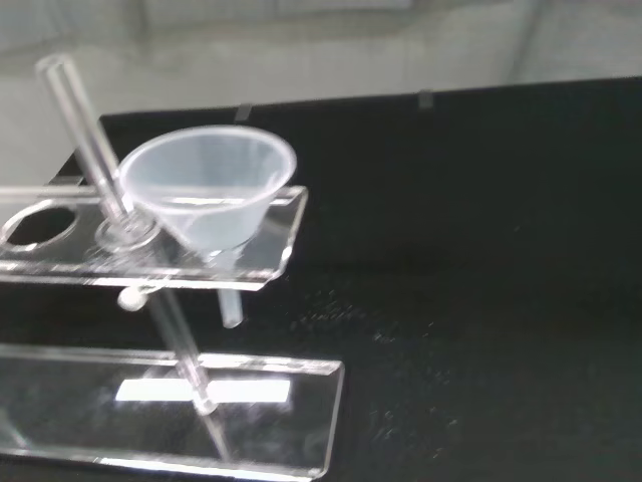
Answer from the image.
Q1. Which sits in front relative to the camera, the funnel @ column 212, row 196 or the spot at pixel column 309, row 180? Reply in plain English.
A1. Between the funnel @ column 212, row 196 and the spot at pixel column 309, row 180, the lens is nearest to the funnel @ column 212, row 196.

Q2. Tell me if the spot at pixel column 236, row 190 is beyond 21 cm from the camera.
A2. Yes

